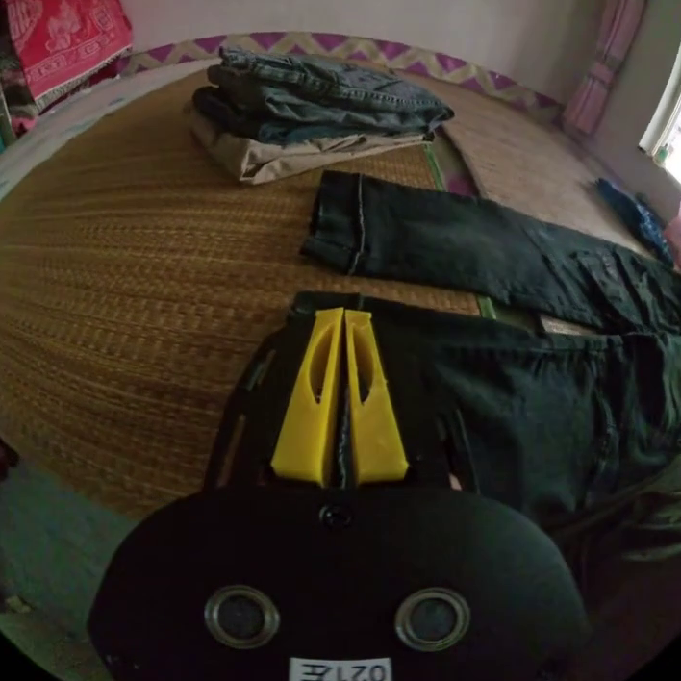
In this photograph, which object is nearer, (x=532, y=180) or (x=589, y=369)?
(x=589, y=369)

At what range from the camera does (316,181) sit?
14.96 inches

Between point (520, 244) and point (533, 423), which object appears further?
point (520, 244)

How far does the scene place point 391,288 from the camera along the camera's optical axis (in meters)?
0.292

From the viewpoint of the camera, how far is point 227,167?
34.4 cm

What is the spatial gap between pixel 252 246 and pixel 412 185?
29.6 centimetres

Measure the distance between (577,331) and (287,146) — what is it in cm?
53.5

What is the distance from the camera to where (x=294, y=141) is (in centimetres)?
36.7

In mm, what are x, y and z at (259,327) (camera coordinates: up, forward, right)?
(11, 253, -77)

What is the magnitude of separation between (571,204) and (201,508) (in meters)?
0.965

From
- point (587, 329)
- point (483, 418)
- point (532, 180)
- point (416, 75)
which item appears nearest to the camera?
point (483, 418)

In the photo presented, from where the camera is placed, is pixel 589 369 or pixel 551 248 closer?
pixel 589 369

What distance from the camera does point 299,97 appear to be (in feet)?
1.044

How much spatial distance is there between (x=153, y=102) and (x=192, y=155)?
0.691 metres

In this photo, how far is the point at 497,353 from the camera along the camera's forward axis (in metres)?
0.263

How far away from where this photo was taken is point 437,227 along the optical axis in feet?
1.142

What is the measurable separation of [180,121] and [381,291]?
0.714 metres

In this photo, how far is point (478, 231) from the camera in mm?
364

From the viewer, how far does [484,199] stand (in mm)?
416

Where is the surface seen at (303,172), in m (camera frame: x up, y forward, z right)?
(0.271, 0.388, -0.063)

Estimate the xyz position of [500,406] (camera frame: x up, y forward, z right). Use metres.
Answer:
(-0.069, 0.242, 0.158)

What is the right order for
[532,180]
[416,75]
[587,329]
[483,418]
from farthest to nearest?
[416,75] > [532,180] > [587,329] > [483,418]

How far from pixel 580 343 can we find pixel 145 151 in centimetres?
88.3
